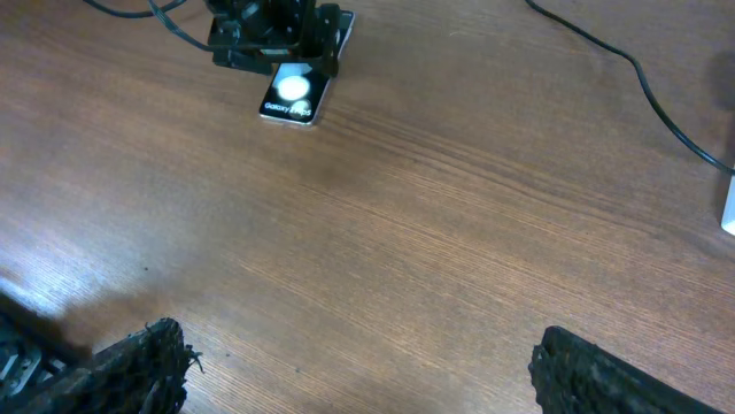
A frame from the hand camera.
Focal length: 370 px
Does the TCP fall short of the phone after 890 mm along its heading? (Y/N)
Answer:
N
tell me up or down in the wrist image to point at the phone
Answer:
up
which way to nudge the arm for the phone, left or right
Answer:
left
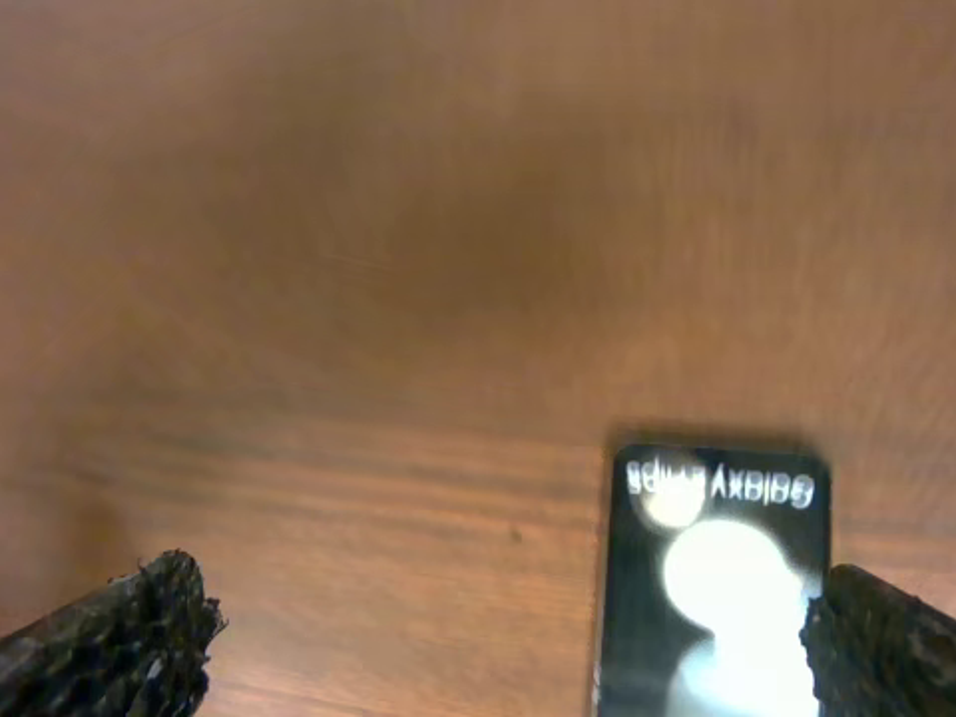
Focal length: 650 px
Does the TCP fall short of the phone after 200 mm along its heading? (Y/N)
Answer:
N
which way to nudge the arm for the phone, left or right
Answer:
right
